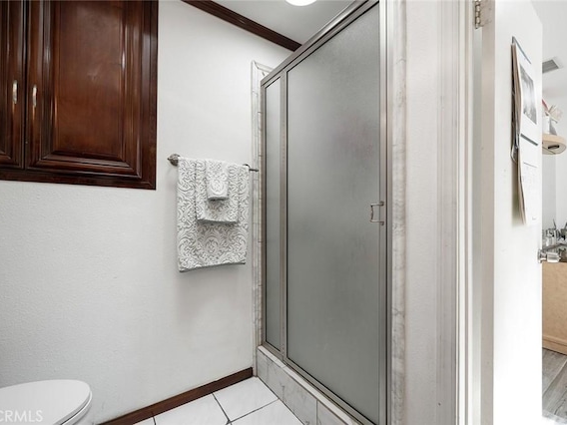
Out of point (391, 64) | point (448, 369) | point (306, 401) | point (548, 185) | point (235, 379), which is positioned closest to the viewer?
point (448, 369)

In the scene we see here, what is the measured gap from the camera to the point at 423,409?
0.87m

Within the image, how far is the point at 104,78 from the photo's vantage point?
128 cm

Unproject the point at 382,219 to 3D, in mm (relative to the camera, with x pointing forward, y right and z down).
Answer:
(1028, 380, 29)

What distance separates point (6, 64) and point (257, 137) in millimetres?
1227

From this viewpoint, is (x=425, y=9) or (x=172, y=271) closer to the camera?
(x=425, y=9)

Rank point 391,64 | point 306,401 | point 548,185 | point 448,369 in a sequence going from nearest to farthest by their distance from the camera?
point 448,369 → point 391,64 → point 306,401 → point 548,185

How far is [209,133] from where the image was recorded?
5.31 ft

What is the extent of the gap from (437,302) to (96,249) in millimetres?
1475

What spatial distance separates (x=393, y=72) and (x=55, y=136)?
4.80 ft

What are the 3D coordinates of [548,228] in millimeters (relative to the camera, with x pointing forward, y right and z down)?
(2900, 2825, 176)

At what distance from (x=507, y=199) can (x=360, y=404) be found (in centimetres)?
99

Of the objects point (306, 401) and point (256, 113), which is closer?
point (306, 401)

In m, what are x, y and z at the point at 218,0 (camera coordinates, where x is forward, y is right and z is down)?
(1.60, -0.40, -1.30)

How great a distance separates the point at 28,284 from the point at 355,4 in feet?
6.08

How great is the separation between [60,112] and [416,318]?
1.70 meters

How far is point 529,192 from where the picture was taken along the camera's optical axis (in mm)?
1050

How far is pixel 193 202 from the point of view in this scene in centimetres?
149

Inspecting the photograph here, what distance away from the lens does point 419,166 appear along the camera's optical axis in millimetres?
894

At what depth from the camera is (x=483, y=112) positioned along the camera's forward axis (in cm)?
85

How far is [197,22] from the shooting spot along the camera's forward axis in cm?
158

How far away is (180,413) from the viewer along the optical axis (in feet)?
4.71

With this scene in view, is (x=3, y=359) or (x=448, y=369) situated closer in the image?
(x=448, y=369)
